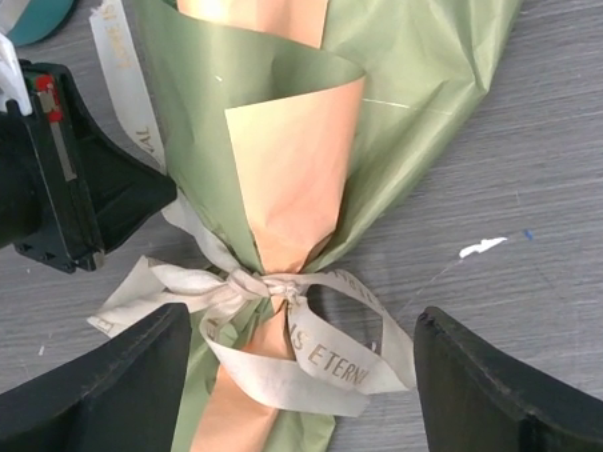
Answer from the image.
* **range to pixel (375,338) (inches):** 14
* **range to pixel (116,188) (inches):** 13
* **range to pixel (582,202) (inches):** 13
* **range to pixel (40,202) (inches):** 10
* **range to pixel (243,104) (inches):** 10
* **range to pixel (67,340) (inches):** 16
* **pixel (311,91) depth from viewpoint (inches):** 12
